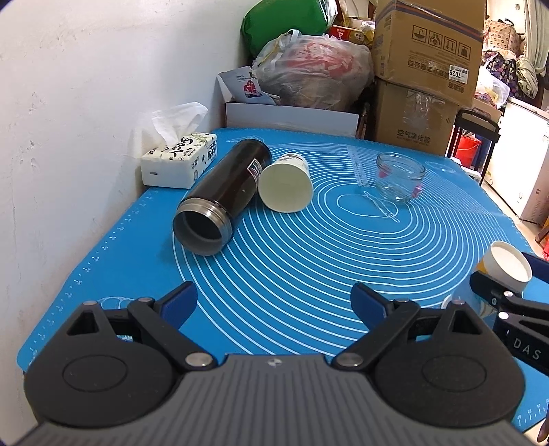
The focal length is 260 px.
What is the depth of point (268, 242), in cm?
28.7
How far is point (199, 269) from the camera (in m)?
0.249
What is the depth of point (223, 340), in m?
0.187
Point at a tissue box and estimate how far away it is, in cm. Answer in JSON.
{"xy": [178, 166], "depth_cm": 35.3}
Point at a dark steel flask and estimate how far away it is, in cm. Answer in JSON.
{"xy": [206, 217], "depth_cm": 22.6}
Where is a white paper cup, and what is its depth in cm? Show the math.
Pixel: (284, 186)
Opposite edges: (258, 189), (310, 178)
Span in pixels = √((310 − 258)² + (189 − 178)²) = 53 px
Real span ≈ 6.7 cm
Distance from the camera = focal length × real span / span in pixels = 260 × 6.7 / 53 = 32.9 cm
